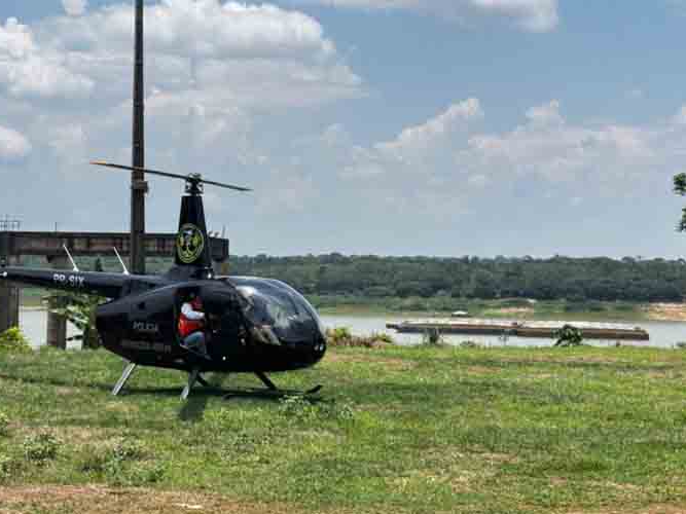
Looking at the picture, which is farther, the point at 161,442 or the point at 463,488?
the point at 161,442

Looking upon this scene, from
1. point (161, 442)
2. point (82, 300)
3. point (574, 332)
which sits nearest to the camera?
point (161, 442)

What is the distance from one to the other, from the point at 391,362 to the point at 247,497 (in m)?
14.5

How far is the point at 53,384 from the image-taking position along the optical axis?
2076cm

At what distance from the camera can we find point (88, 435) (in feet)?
50.2

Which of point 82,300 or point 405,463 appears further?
point 82,300

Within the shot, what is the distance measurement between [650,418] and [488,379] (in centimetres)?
524

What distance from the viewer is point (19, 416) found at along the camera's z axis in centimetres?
1683

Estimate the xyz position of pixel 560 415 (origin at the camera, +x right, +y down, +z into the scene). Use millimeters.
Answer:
(3587, 2628, 17792)

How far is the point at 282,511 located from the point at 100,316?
9883mm

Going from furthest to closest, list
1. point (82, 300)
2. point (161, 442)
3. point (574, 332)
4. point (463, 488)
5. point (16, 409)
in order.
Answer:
point (574, 332), point (82, 300), point (16, 409), point (161, 442), point (463, 488)

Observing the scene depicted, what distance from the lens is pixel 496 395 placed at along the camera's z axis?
19874 mm

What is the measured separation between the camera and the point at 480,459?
46.3 ft

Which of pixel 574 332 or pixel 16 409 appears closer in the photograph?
pixel 16 409

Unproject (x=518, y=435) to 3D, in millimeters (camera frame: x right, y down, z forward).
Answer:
(2574, 2613, 15744)

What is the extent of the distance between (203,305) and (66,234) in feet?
66.3

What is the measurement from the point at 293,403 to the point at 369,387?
3.65 metres

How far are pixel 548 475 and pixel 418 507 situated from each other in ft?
8.41

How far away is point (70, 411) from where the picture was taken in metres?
17.4

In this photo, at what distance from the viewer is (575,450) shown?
48.3 ft

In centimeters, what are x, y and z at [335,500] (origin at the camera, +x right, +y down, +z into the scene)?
(-8, 263, 1158)

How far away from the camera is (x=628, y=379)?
2285cm

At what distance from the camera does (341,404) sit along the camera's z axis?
18174 millimetres
